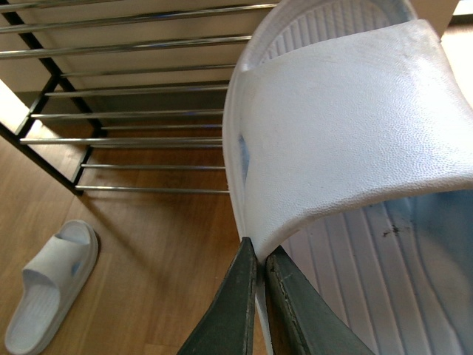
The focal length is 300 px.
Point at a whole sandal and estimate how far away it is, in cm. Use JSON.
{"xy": [48, 284], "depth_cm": 56.7}
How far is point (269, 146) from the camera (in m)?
0.10
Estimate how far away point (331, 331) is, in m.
0.06
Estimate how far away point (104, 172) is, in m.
0.71
